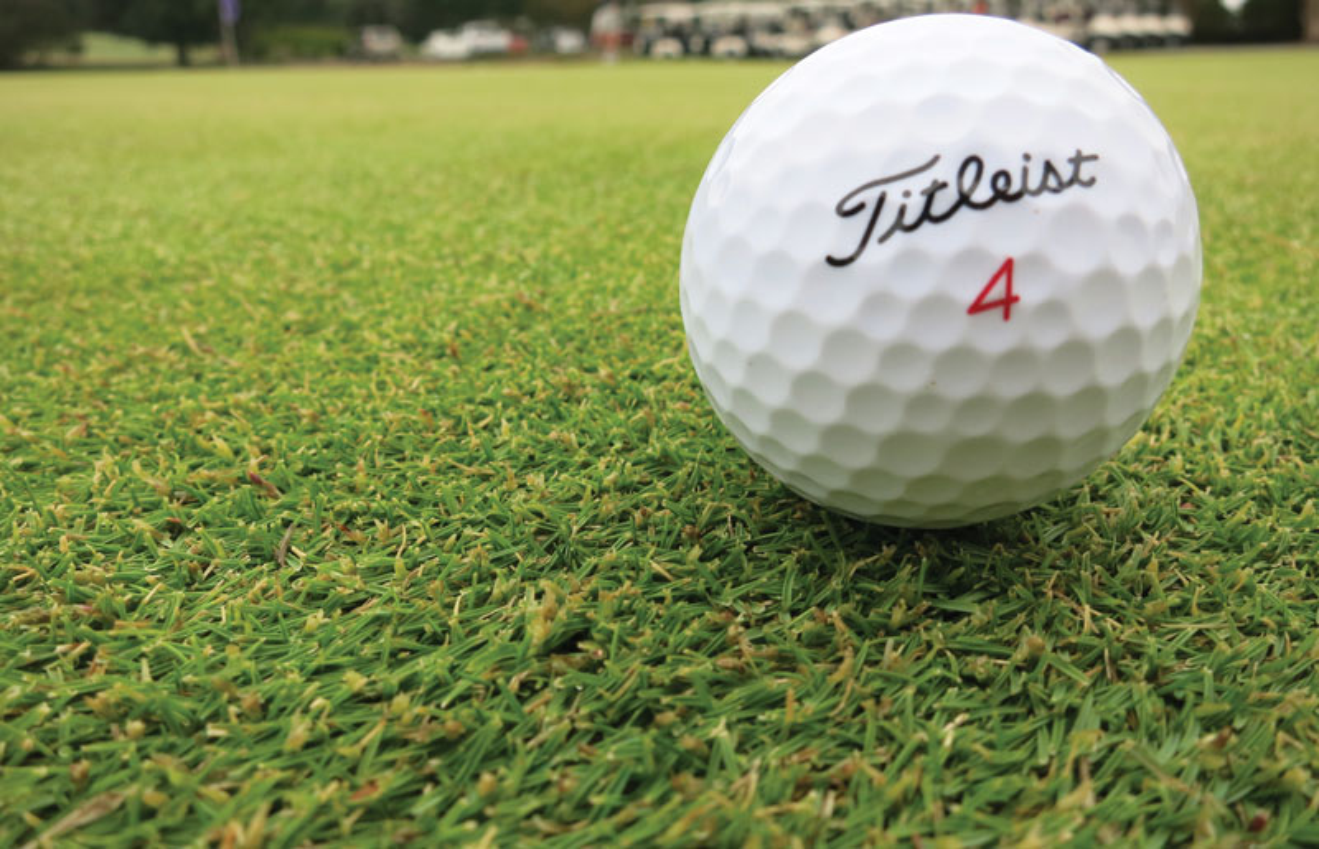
depth reading for the golf ball at (938, 272): 3.5 inches.
distance camera to the point at (952, 691): 3.3 inches.
sensor-to-point at (904, 330) distance: 3.5 inches.
far object the point at (1036, 342) vs the point at (262, 516): The point at (262, 516).
d(the point at (1036, 342), the golf ball at (938, 272)): 0.4 inches.
